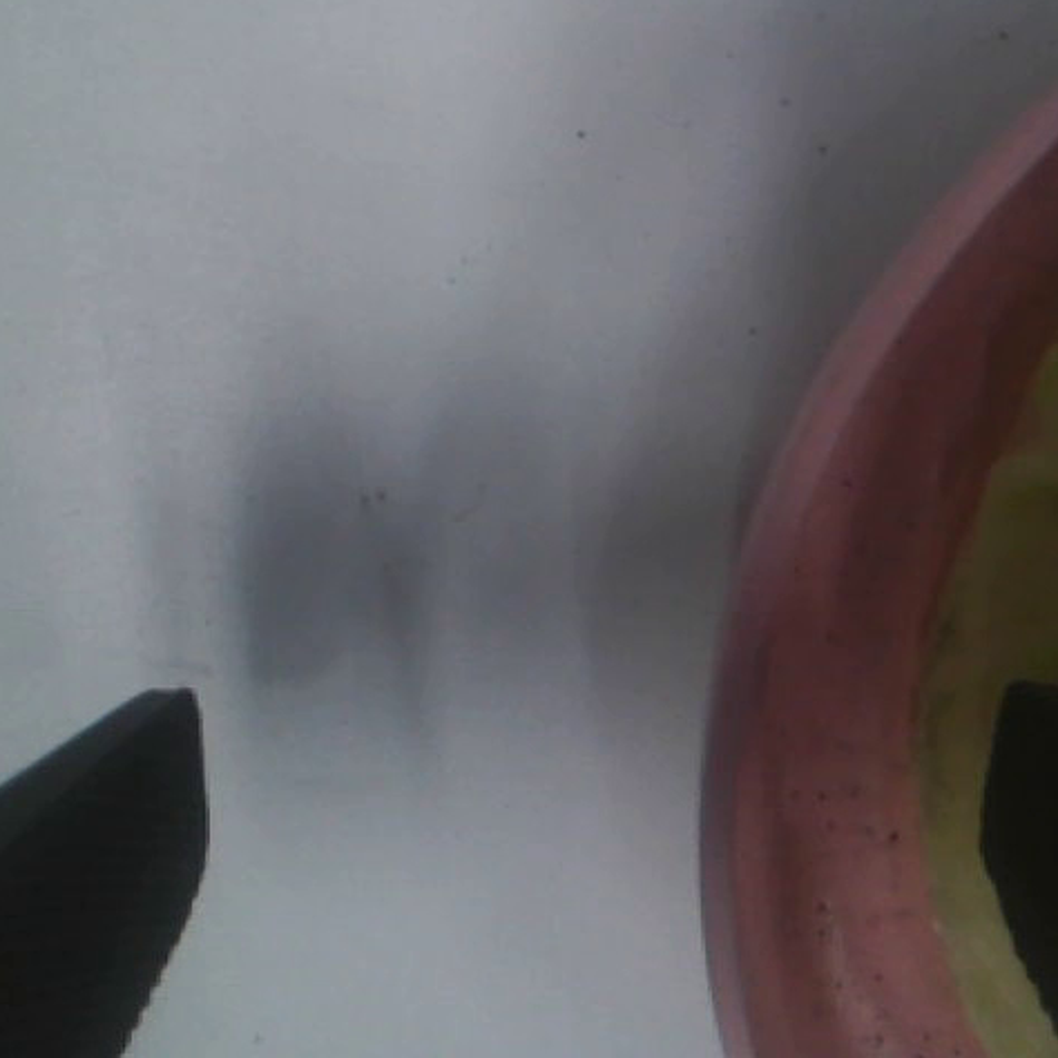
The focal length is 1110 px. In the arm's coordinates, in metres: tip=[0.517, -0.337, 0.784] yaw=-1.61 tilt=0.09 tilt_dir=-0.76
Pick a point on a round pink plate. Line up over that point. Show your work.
Round pink plate: pixel (822, 659)
Going straight down, the gripper lands at: (586, 694)
Gap right in the picture ≈ 0.026 m
Gap up in the picture ≈ 0.009 m
Picture right, in the arm's axes = (cos(yaw), sin(yaw)) = (cos(-1.61), sin(-1.61)) = (-0.039, -0.999)
Picture up, in the arm's axes = (-sin(yaw), cos(yaw)) = (0.999, -0.039)
Move = gap right · picture right + gap up · picture up = 0.026 · (-0.039, -0.999) + 0.009 · (0.999, -0.039) = (0.008, -0.026) m
Goal = tip + move = (0.517, -0.337) + (0.008, -0.026) = (0.525, -0.363) m
Length of the move = √(0.008² + (-0.026)²) = 0.027 m
Lined up to begin with (within 0.02 m)? 0.027 ≥ 0.02, so no
